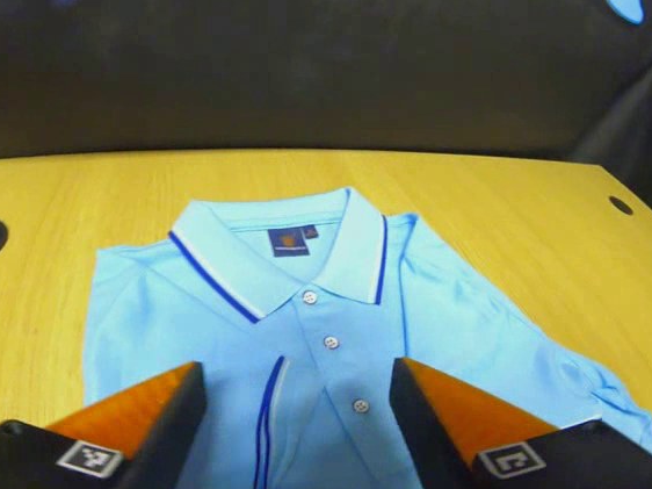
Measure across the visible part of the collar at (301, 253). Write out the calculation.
Actual span ≈ 12.2 cm
Edges: (193, 264), (385, 246)
Apparent span = √((385 - 193)² + (264 - 246)²) = 193 px
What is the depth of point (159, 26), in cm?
23.4
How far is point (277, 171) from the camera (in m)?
0.315
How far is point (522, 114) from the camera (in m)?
0.388
